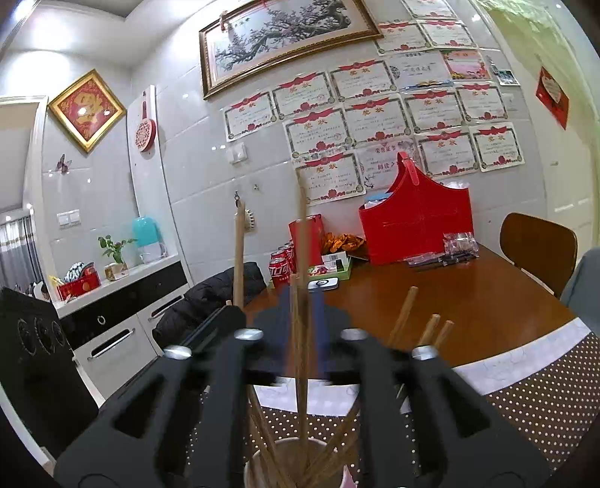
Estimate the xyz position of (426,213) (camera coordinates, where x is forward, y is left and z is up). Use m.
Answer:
(0.695, -0.422, 0.060)

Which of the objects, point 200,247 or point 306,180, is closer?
point 306,180

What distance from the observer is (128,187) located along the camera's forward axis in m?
1.282

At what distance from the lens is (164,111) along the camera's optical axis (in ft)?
3.820

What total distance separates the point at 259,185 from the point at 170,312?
0.703 m

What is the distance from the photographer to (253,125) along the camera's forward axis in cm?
102.3

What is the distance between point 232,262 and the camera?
1.215m

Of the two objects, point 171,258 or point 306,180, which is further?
point 171,258

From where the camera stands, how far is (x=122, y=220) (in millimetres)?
1209

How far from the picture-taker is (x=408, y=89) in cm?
78.6

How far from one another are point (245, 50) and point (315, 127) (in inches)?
24.70

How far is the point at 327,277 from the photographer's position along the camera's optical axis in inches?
29.98

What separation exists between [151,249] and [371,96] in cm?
146.8

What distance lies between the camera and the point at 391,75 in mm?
792

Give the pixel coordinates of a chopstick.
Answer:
(302, 240)

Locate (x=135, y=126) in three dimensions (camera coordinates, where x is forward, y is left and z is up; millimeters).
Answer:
(1213, 1186, 753)

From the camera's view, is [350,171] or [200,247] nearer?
[350,171]

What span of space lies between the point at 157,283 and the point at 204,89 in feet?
3.655
